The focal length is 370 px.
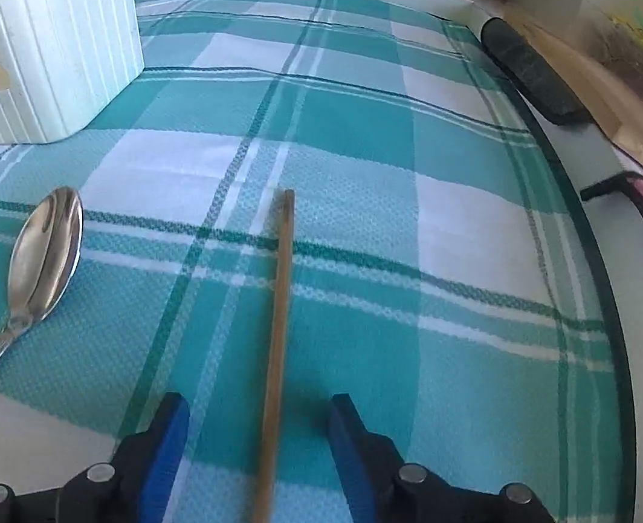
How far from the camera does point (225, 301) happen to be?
0.461 ft

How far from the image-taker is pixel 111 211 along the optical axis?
6.27 inches

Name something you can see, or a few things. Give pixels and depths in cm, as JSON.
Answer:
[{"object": "lone chopstick", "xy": [279, 339], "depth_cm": 13.4}, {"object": "holder", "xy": [38, 66], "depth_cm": 14.5}]

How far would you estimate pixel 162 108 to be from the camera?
8.57 inches

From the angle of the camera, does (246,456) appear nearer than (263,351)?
Yes

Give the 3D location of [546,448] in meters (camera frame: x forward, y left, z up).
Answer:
(0.121, -0.099, -0.072)

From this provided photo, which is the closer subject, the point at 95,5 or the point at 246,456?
the point at 246,456

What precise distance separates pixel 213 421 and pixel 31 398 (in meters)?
0.073

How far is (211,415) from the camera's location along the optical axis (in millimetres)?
114

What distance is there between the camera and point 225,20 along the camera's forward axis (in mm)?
342

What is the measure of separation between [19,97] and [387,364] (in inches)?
9.83

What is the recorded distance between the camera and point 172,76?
0.247m

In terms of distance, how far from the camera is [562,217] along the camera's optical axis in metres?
0.204

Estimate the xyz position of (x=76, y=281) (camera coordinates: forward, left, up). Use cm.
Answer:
(13.4, 10.4, -0.6)

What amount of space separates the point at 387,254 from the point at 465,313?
0.144 feet

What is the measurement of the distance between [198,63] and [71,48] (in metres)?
0.120

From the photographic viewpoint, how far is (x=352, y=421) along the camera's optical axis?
10.0 centimetres
